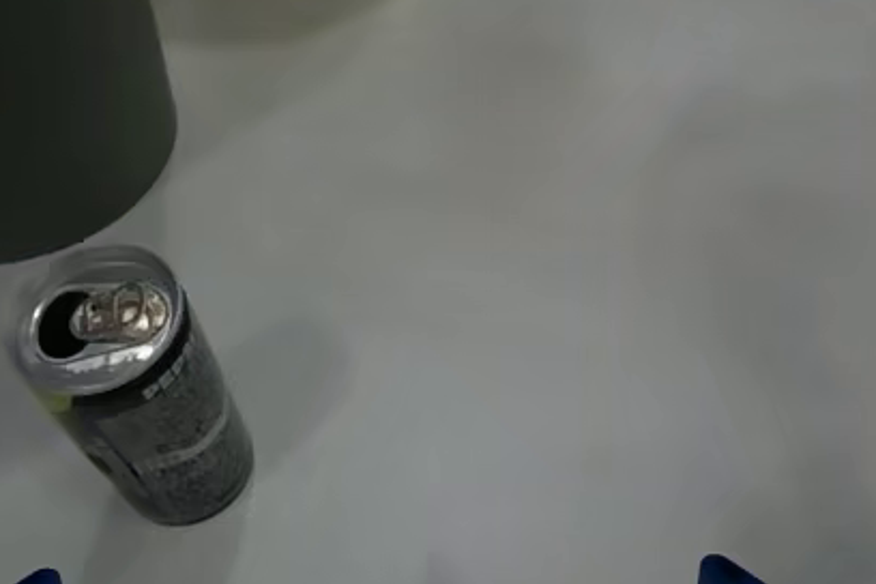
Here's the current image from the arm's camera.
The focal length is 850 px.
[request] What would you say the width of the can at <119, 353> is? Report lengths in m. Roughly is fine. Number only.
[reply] 0.05
